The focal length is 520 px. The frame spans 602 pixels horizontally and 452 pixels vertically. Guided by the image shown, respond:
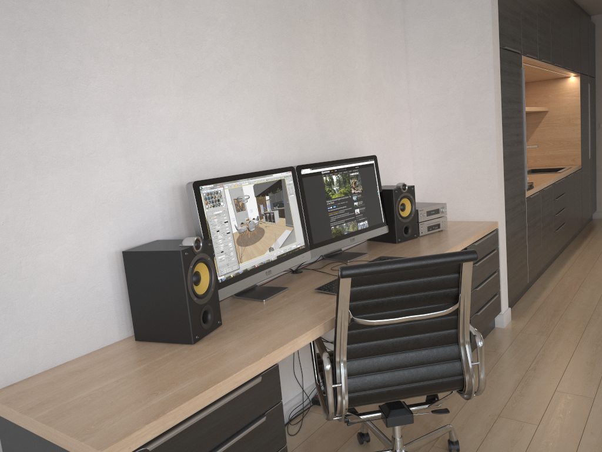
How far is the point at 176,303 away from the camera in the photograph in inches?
69.0

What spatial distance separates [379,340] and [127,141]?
1.15m

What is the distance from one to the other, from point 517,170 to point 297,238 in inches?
87.1

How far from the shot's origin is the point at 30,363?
1.62 meters

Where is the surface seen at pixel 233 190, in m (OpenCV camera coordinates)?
(-0.27, -0.14, 2.12)

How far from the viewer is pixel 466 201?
363cm

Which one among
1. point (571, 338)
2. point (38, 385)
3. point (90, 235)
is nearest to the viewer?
point (38, 385)

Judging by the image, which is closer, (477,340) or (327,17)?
(477,340)

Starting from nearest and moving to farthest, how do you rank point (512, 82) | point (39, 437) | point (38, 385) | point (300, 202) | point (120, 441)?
point (120, 441) < point (39, 437) < point (38, 385) < point (300, 202) < point (512, 82)

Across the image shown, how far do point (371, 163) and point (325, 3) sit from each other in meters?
0.92

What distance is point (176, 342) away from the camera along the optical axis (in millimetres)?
1781

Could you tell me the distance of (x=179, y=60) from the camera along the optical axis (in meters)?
2.07

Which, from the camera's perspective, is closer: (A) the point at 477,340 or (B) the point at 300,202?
(A) the point at 477,340

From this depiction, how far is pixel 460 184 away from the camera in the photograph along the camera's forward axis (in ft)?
11.9

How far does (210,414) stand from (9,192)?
34.9 inches

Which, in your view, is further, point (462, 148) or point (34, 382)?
point (462, 148)

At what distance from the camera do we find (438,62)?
3.58 metres

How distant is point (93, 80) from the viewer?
1.78 metres

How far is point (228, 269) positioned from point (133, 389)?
0.68m

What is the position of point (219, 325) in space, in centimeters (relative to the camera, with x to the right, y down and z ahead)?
(-30, 36, 191)

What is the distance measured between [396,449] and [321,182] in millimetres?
1293

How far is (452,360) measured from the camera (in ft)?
6.14

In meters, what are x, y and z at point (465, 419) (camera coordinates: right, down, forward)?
(0.80, 0.94, 2.53)
